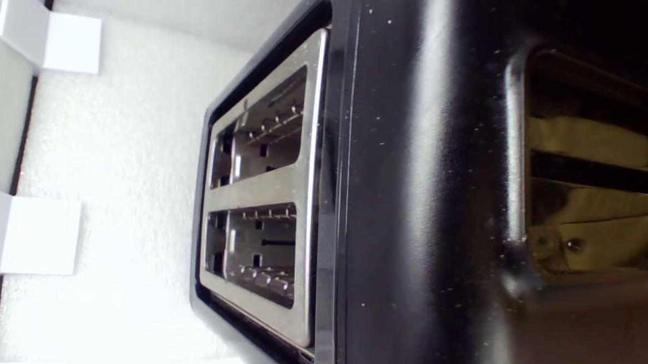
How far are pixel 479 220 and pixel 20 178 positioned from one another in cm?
38.7

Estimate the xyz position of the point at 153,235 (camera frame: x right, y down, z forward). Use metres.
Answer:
(-0.161, 0.050, 0.385)

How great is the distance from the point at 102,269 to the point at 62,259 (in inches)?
1.26

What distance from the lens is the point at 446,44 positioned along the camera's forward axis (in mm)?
114

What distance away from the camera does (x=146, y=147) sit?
407 mm

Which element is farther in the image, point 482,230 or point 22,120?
point 22,120

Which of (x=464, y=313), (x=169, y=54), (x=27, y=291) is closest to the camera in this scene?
(x=464, y=313)

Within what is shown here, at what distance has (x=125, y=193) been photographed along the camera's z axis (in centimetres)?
38.5

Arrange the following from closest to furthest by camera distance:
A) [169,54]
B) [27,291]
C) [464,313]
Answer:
1. [464,313]
2. [27,291]
3. [169,54]

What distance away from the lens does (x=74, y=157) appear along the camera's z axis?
0.374 metres

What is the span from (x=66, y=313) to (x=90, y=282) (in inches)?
1.14

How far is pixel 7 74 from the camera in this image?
348 millimetres

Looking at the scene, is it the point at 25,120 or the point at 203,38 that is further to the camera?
the point at 203,38

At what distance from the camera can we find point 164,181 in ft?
1.328

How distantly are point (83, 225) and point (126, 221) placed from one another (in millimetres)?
34

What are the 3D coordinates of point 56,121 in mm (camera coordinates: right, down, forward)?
(-246, -56, 377)

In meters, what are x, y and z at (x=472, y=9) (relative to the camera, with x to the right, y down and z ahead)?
(0.041, -0.047, 0.115)

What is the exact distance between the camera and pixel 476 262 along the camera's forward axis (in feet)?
0.344

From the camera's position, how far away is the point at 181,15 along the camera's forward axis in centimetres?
44.2

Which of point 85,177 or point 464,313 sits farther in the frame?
point 85,177

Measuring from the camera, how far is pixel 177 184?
0.410 m

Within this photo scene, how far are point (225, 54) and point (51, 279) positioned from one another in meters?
0.296

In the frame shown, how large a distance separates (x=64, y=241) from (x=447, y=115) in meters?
0.354
